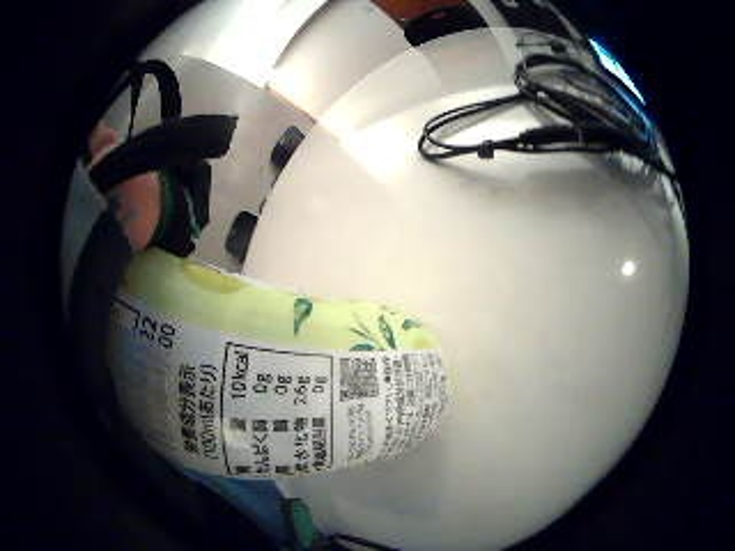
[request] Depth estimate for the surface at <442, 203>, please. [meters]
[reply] 0.105 meters
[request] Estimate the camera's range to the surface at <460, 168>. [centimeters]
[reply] 10.3 centimeters
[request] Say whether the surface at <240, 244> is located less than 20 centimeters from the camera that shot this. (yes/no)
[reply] No
